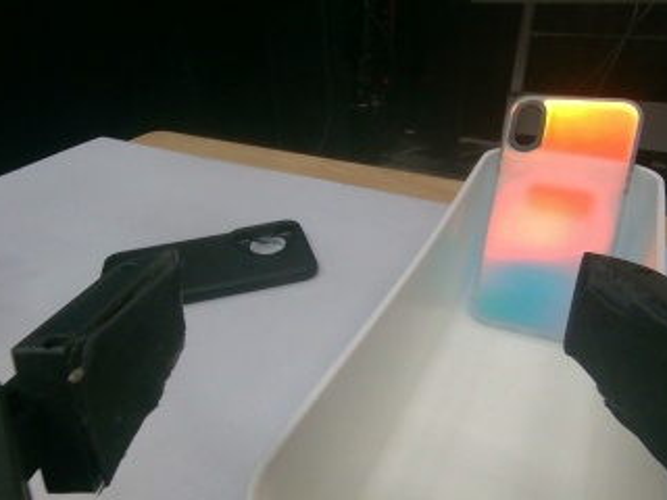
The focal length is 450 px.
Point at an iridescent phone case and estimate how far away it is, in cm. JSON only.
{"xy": [570, 138], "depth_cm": 27.0}
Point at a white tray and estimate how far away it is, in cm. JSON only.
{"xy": [453, 411], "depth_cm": 24.1}
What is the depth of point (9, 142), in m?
1.108
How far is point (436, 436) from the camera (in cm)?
22.9
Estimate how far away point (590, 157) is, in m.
0.267
